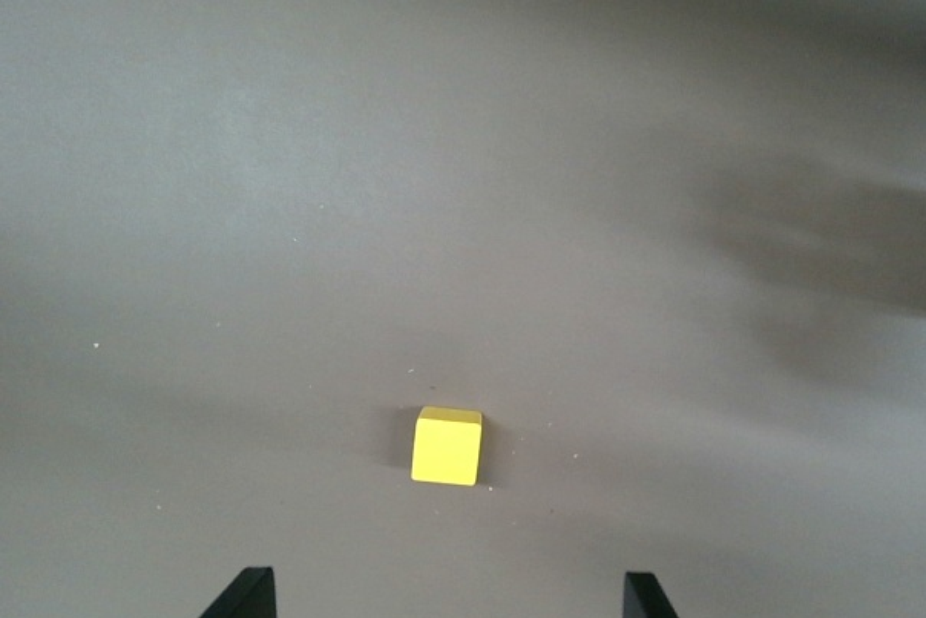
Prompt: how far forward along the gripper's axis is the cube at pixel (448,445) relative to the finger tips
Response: 290 mm.

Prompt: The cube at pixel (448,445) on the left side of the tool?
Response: Yes.

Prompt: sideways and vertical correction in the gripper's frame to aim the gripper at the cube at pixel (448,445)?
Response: Left: 22 mm, down: 31 mm.

